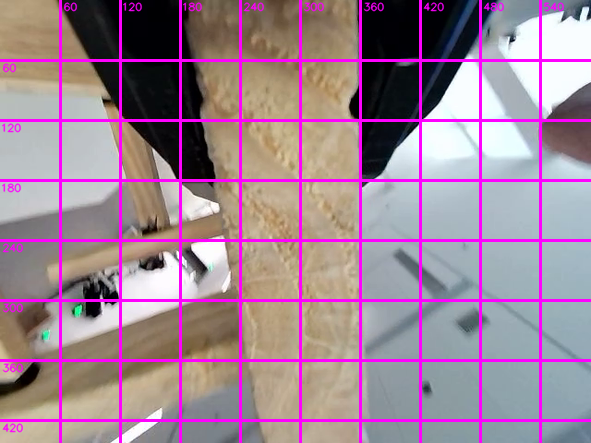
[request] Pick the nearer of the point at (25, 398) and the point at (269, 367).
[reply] The point at (269, 367).
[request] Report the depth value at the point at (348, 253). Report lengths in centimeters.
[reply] 6.6 cm, roughly.
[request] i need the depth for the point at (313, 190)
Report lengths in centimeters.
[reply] Depth: 6.0 cm.
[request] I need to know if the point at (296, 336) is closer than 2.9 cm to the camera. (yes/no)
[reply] No.
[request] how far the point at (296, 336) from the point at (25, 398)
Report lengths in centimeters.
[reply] 10.3 cm
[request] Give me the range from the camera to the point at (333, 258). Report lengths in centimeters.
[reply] 6.6 cm.
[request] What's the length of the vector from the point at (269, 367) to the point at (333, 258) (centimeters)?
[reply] Just about 3.5 cm.
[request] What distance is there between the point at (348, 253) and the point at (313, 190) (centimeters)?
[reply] I get 1.8 cm.
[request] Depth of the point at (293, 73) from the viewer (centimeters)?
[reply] Maybe 5.5 cm.
